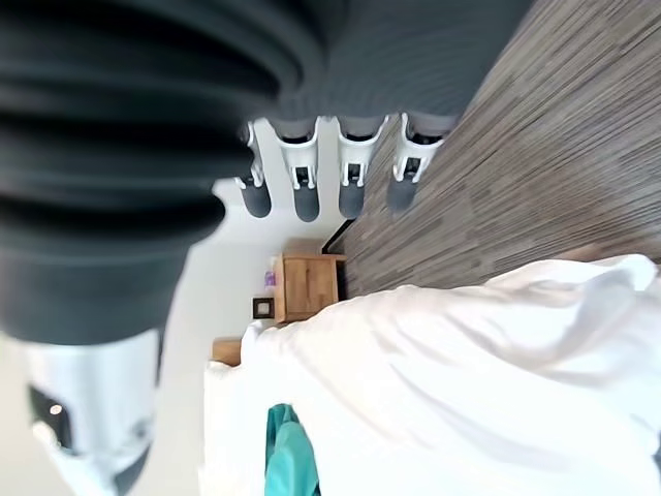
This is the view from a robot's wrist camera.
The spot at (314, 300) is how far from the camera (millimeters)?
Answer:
I'd say 1715 mm.
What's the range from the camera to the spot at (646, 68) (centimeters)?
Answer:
Around 54.7 cm.
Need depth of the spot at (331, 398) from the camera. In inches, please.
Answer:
It's about 16.2 in away.
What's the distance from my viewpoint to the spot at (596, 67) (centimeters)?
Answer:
It's 62.0 cm away.
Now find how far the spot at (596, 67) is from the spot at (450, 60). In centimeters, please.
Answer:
I'd say 82.6 cm.
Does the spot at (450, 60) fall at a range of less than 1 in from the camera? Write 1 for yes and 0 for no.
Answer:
0
